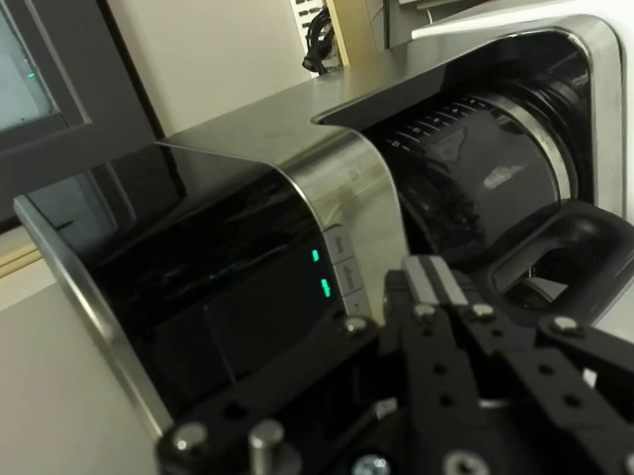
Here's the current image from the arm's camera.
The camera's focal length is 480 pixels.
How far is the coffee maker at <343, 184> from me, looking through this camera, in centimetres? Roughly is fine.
21cm, roughly.
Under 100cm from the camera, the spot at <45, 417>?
Yes.
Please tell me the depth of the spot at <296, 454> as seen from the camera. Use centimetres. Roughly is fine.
Looks like 9cm.
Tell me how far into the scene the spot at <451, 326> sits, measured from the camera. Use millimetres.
I'd estimate 130mm.
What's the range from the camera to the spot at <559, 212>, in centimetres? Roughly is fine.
The camera is 31cm from the spot at <559, 212>.
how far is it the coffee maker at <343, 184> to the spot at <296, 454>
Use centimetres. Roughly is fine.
~14cm
